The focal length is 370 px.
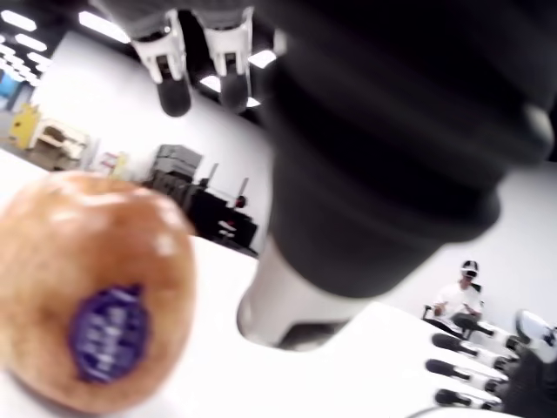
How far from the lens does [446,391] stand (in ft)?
0.763

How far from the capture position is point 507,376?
0.206m

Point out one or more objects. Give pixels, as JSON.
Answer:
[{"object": "person", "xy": [458, 300]}, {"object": "apple", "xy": [87, 296]}]

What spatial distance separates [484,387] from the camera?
0.727ft
